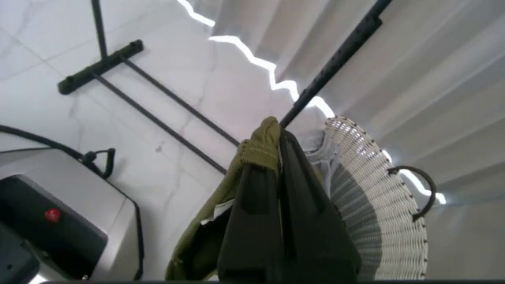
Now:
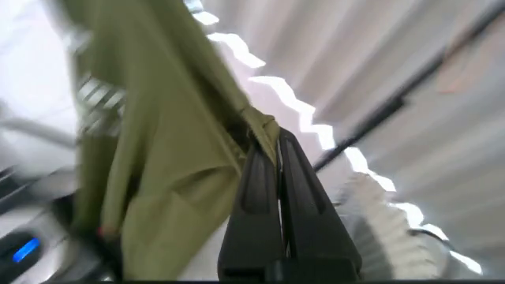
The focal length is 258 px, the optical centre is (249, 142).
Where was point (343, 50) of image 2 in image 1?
out of view
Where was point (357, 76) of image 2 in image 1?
[322, 20]
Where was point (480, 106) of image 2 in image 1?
[446, 39]
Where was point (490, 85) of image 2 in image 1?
[454, 14]
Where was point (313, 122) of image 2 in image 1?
[277, 80]
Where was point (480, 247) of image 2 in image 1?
[447, 180]
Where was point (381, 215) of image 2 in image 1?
[360, 159]
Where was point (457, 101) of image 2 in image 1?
[423, 36]
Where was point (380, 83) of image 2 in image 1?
[346, 26]
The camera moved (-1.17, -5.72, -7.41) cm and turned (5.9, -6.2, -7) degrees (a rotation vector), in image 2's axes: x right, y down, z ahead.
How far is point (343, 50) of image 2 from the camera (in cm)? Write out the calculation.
In image 1: out of view, so can't triangulate
Depth by eye: about 119.6 cm
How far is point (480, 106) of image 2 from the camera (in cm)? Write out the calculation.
In image 1: (446, 39)
Lens distortion: too large to triangulate
Depth by eye: about 96.8 cm
